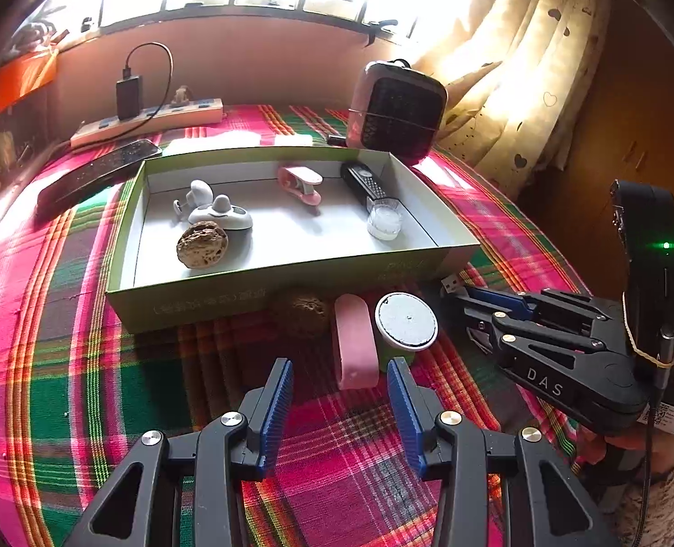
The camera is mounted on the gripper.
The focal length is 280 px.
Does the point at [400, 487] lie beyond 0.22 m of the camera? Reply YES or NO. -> NO.
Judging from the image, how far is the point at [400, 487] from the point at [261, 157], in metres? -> 0.260 m.
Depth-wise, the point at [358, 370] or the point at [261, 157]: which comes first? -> The point at [358, 370].
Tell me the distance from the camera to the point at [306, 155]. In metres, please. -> 0.244 m.
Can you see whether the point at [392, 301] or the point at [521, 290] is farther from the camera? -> The point at [521, 290].
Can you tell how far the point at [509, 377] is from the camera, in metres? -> 0.112 m.
